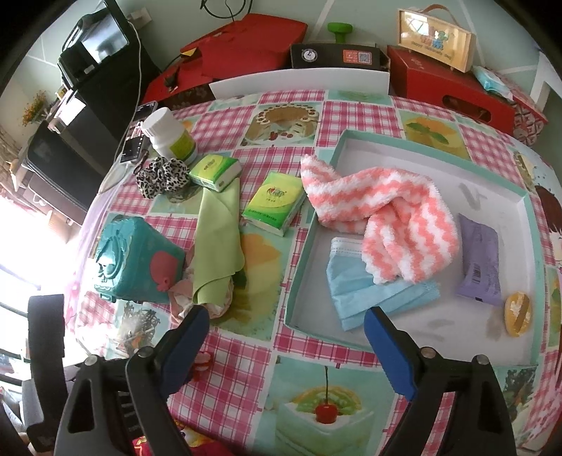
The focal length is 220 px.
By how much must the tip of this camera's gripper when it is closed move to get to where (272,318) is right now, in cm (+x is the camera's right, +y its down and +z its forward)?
(-1.3, 3.0, 6.5)

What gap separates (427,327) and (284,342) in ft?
0.439

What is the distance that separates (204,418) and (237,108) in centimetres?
48.2

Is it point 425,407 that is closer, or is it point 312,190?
point 425,407

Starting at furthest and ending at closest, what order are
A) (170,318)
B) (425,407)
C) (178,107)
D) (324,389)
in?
1. (178,107)
2. (170,318)
3. (324,389)
4. (425,407)

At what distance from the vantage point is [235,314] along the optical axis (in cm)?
20.3

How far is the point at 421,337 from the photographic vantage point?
15.4 centimetres

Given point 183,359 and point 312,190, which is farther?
point 312,190

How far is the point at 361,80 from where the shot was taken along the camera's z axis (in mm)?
313

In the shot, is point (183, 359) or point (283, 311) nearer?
point (183, 359)

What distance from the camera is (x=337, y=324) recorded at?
0.176 m

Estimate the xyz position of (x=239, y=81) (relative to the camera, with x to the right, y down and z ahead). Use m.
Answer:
(-0.104, -0.377, 0.377)

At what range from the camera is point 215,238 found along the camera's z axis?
0.207 meters

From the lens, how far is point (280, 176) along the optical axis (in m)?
0.227

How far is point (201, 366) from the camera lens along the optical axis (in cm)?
18.1

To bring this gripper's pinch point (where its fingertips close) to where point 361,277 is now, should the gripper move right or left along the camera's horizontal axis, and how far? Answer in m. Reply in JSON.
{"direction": "right", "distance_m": 0.061}

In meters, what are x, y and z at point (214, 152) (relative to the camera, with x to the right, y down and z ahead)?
(-0.114, -0.154, 0.311)

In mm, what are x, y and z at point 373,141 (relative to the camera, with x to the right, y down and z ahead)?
(109, -131, 228)

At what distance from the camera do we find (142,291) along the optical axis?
0.169m

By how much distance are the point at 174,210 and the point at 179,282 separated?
4.81 inches

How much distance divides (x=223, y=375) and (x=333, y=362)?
0.349ft

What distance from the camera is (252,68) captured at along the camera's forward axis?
1.140ft

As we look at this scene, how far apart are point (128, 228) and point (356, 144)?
275mm

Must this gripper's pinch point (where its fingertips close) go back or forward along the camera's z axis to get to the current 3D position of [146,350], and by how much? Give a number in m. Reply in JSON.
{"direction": "back", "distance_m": 0.061}

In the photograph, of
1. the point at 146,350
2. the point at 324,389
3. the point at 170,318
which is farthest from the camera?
the point at 170,318

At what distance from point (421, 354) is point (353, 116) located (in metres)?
0.330

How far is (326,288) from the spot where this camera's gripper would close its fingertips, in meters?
0.072
